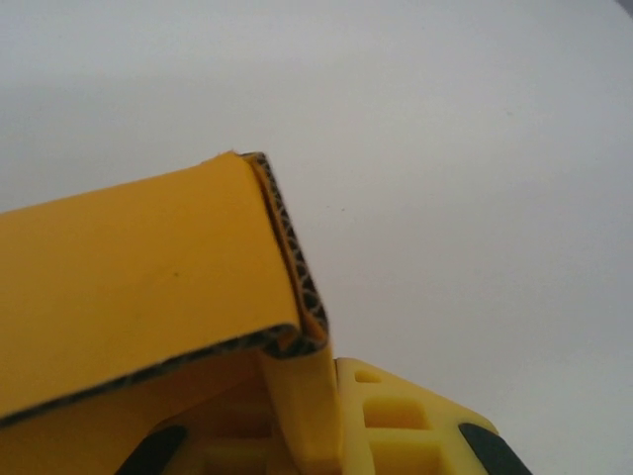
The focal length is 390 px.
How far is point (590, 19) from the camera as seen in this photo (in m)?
0.380

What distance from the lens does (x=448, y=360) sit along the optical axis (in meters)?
0.192

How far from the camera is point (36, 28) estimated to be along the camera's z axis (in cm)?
24.5

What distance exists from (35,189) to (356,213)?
0.169 meters

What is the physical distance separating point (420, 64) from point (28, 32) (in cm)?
26.8

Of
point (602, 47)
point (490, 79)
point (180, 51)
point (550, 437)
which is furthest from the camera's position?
point (602, 47)

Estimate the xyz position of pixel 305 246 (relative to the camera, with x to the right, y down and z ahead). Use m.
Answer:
(-0.007, 0.005, 0.207)

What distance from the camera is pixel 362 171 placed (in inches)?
9.35

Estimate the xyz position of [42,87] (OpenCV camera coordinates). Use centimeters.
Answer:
(-16.2, -8.8, 22.4)

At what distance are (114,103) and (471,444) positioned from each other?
25.0 cm

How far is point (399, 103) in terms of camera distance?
0.893ft

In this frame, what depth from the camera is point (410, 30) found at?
1.041 ft

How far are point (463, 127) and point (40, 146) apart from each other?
0.263 m

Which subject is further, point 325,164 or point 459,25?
point 459,25

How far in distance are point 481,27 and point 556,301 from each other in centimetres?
25.2

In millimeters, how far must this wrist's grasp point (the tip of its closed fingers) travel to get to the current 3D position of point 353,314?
102

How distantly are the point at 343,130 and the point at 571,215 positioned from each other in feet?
0.523

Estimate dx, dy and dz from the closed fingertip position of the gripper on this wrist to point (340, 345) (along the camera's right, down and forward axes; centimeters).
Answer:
(1.0, 1.7, 9.2)

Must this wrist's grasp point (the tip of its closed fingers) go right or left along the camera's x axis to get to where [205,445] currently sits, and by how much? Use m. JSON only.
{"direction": "left", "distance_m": 0.018}

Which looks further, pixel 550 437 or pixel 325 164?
pixel 325 164

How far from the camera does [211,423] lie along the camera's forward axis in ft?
0.212

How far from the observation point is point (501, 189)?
0.824 ft

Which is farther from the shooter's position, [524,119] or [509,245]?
[524,119]

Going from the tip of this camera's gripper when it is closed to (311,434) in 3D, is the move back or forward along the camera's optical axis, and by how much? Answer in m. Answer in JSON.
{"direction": "back", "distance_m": 0.035}

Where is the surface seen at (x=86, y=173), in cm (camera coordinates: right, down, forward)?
(-12.4, -3.4, 20.4)

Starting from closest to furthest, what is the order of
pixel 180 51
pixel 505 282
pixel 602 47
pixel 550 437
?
1. pixel 550 437
2. pixel 505 282
3. pixel 180 51
4. pixel 602 47

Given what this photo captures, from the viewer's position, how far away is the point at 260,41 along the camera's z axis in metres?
0.278
